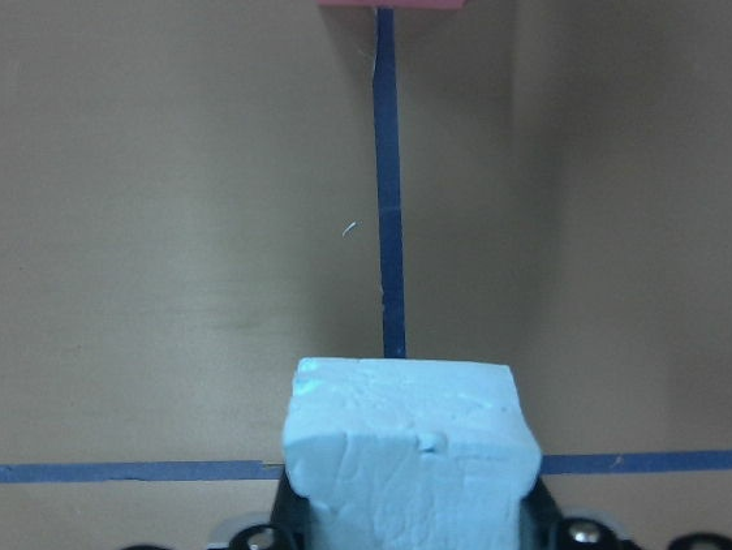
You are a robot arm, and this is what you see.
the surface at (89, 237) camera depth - 10.5 inches
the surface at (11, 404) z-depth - 11.2 inches
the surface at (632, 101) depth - 9.7 inches
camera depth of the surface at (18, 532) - 11.8 inches
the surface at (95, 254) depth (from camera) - 10.6 inches
